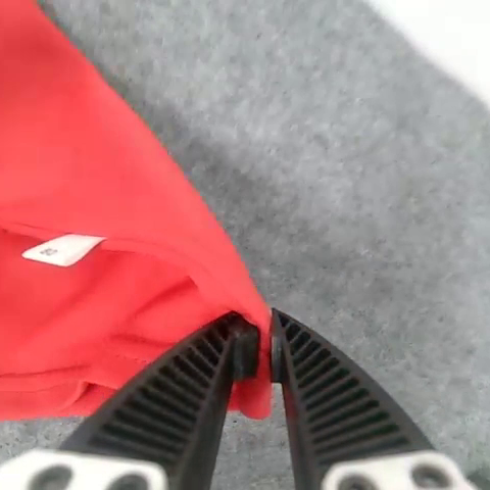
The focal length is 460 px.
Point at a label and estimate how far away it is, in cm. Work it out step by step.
Location: (62, 248)
Edges: (59, 237), (69, 266)
Apparent size = √((69 − 59)² + (266 − 237)²) = 31 px
True size ≈ 1.1 cm
Depth = focal length × true size / apparent size = 460 × 1.1 / 31 = 16.3 cm
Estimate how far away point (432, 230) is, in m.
0.301
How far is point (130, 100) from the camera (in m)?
0.243
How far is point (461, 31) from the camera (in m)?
0.289
